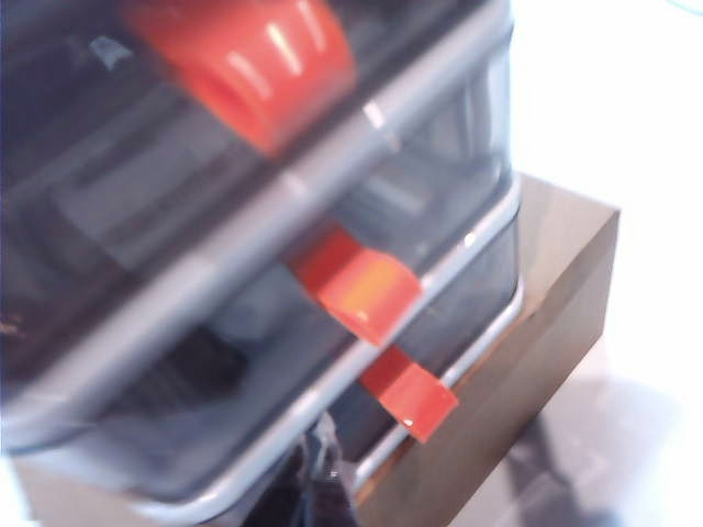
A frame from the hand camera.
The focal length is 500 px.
The spot at pixel x=454, y=328 has a depth from the camera of 0.157 m.
In the comparison between the spot at pixel x=644, y=70 and the spot at pixel x=447, y=253, the closer to the camera is the spot at pixel x=447, y=253.
Measured from the camera, the farther of the spot at pixel x=678, y=212 and the spot at pixel x=602, y=383 is the spot at pixel x=678, y=212.
The spot at pixel x=662, y=171 is at a depth of 0.306 m.
